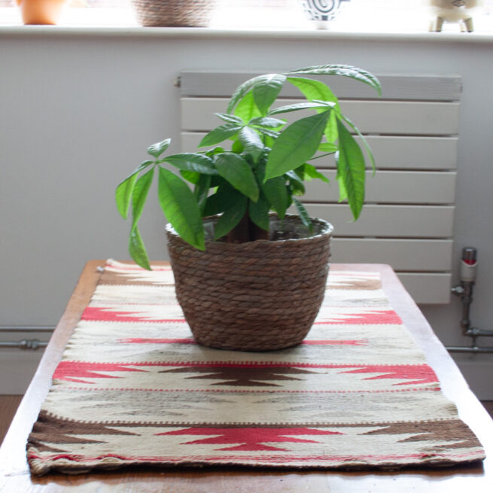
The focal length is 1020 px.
please estimate depth for the potted plant at pixel (235, 207)
Answer in feet. Just the number. 4.4
What distance separates the potted plant at pixel (235, 207) from the white radiator at pixel (399, 174)? Answer in feet. Just the number. 3.9
Less than 14 ft between the lens and the white radiator? Yes
Checking: how far is the woven seagrass basket at pixel (252, 285) from my camera right now? Answer in feet. Just the number. 4.4
Can you tell how far the navajo saddle blanket is from the camera? Answer in feet. Just the number. 4.2
Which of the basket planter rim and pixel (444, 259) is at the greater distance from the camera? pixel (444, 259)
